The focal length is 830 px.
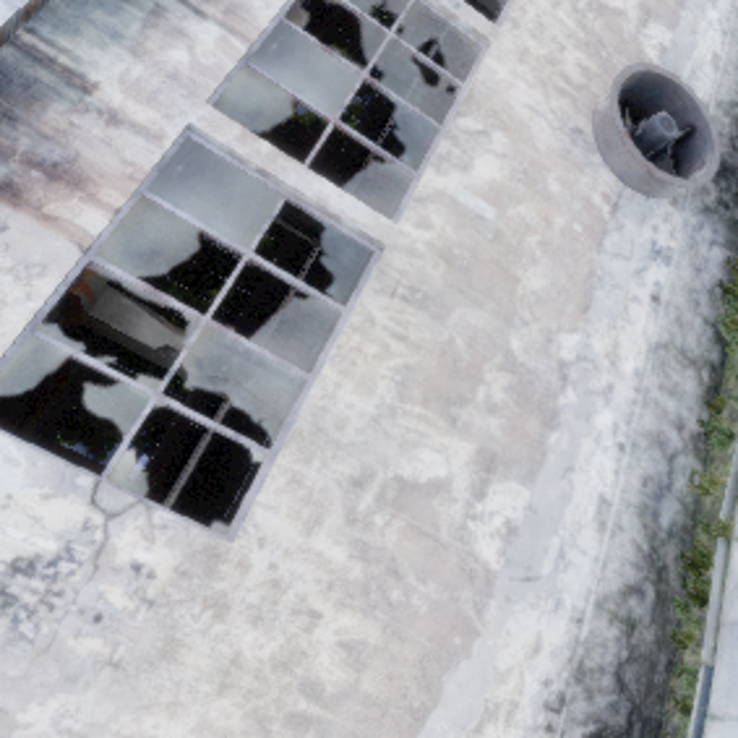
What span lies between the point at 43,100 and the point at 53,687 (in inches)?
218

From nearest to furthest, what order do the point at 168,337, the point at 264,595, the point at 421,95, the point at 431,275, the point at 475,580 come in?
the point at 264,595 < the point at 475,580 < the point at 431,275 < the point at 168,337 < the point at 421,95

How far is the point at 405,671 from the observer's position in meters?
9.02

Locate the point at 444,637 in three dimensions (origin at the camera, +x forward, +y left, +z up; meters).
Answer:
(9.26, -0.88, -2.73)

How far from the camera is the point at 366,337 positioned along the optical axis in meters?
9.83

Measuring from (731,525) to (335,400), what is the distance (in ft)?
17.0

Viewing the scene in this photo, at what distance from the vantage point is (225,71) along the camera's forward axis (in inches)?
397

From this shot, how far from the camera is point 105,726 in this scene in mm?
8034

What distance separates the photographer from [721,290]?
12.3 metres

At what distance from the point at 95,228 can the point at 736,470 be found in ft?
26.6

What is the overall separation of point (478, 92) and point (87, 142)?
17.1 ft

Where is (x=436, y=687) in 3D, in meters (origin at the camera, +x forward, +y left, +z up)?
(9.09, -0.78, -3.14)

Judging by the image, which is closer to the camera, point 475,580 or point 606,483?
point 475,580

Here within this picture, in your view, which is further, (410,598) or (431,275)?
(431,275)

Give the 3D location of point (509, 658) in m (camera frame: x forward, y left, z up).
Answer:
(9.46, -1.60, -3.05)

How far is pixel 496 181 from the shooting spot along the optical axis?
11191 millimetres

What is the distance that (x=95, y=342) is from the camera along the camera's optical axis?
24253mm

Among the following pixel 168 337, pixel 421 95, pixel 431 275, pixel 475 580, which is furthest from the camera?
pixel 421 95

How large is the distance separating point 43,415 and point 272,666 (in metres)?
16.5

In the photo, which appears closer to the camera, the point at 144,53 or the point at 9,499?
the point at 9,499

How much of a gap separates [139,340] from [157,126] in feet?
10.8

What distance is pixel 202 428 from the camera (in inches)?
993

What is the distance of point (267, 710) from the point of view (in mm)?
8491
